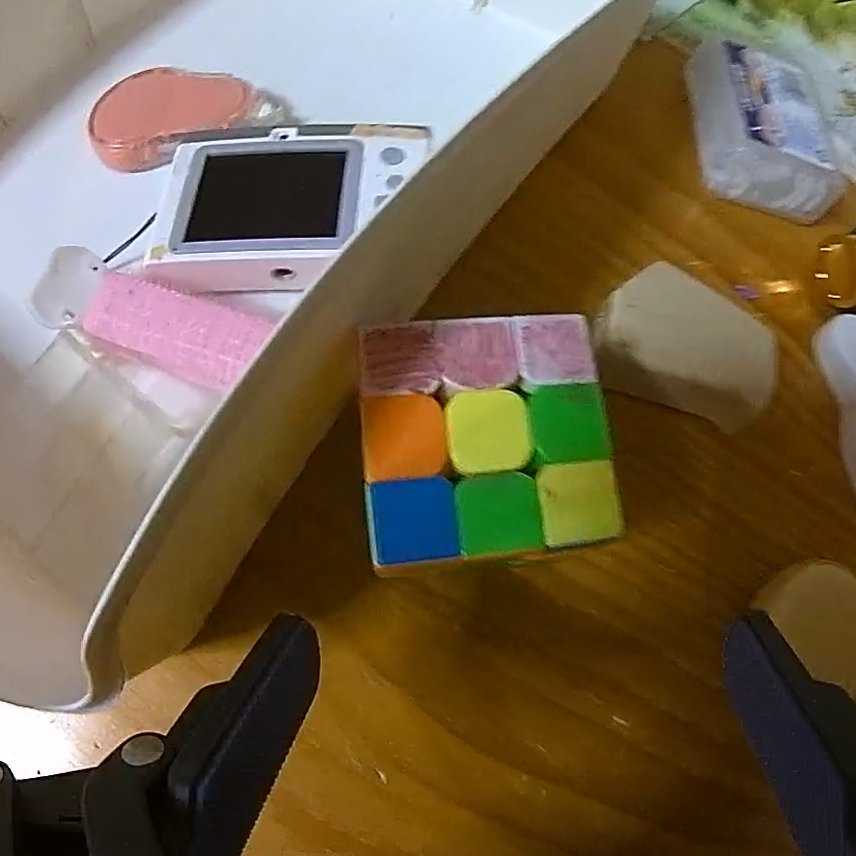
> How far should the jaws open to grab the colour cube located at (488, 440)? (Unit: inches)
2.1 inches
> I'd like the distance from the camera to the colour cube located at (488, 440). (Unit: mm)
132 millimeters
